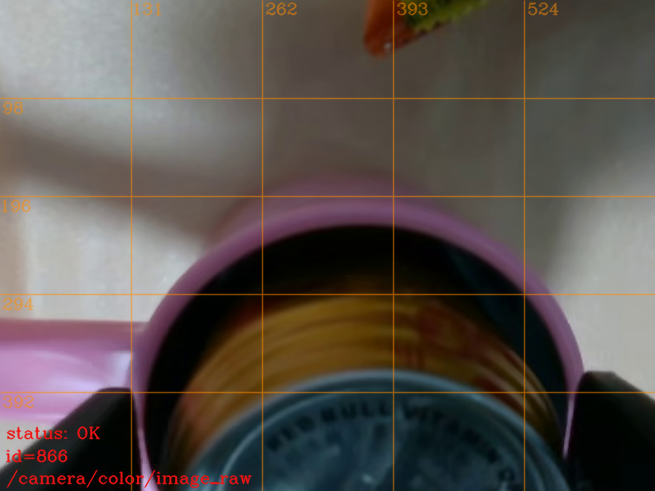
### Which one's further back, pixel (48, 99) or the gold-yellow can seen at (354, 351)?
Pixel (48, 99).

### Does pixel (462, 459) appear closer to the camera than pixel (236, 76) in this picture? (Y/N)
Y.

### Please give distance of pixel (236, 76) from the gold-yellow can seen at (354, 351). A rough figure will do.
0.09m.

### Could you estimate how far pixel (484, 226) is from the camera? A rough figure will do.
0.18m.

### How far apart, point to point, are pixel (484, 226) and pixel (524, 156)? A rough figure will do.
0.02m.

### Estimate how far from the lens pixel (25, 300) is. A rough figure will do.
0.19m.

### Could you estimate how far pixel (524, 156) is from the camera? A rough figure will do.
0.18m.

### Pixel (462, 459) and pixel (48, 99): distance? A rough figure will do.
0.13m.

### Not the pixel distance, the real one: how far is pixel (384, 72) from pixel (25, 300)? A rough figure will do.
0.11m.

